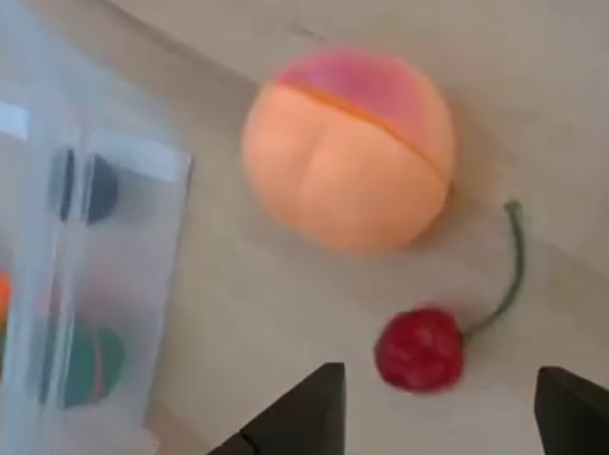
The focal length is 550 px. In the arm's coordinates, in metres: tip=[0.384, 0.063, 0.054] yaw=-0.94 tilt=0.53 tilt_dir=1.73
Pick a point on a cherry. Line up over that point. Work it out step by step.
Cherry: pixel (420, 346)
Where the gripper would land: (509, 340)
Gap right in the picture ≈ -0.019 m
Gap up in the picture ≈ 0.001 m
Picture right, in the arm's axes = (cos(yaw), sin(yaw)) = (cos(-0.94), sin(-0.94)) = (0.590, -0.808)
Picture up, in the arm's axes = (-sin(yaw), cos(yaw)) = (0.808, 0.590)
Move = gap right × picture right + gap up × picture up = -0.019 × (0.590, -0.808) + 0.001 × (0.808, 0.590) = (-0.010, 0.016) m
Target = tip + move = (0.384, 0.063) + (-0.010, 0.016) = (0.374, 0.079) m
Distance to move = √((-0.010)² + 0.016²) = 0.019 m
Lined up before moving (within 0.02 m)? 0.019 < 0.02, so yes
